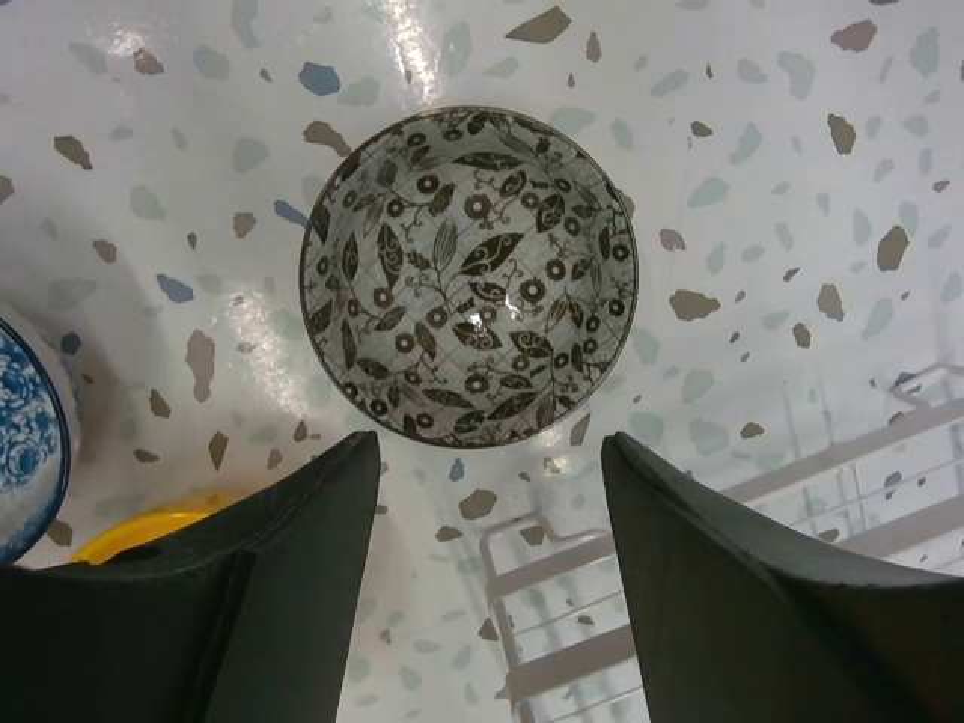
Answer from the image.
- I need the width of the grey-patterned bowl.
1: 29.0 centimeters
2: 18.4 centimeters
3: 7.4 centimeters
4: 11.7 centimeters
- 4
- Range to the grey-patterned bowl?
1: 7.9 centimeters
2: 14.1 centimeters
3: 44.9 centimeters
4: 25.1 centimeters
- 4
